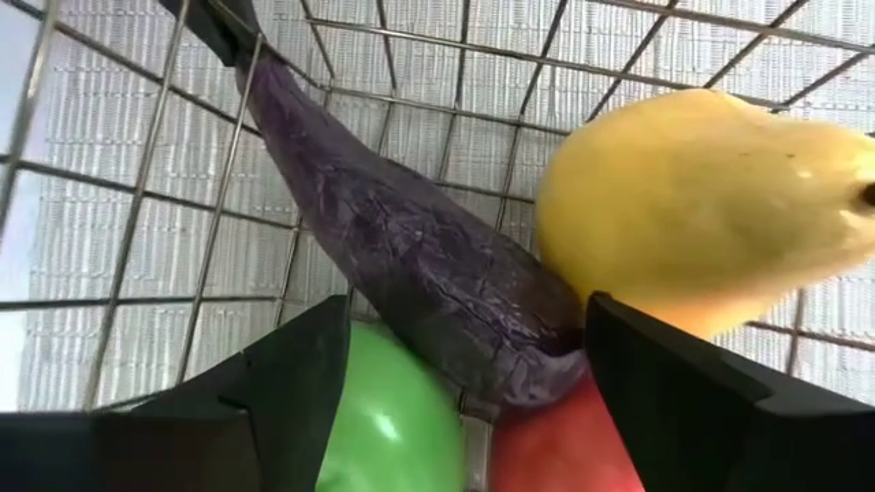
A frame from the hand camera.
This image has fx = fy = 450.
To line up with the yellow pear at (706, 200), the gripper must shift right.
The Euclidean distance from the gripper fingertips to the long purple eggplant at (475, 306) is 0.007 m.
